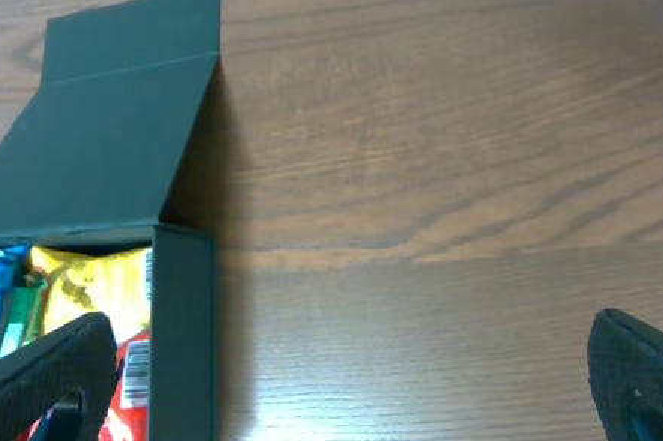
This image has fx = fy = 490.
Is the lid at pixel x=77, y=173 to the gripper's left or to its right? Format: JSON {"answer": "left"}
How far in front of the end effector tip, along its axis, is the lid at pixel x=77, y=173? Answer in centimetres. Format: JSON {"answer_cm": 27.2}
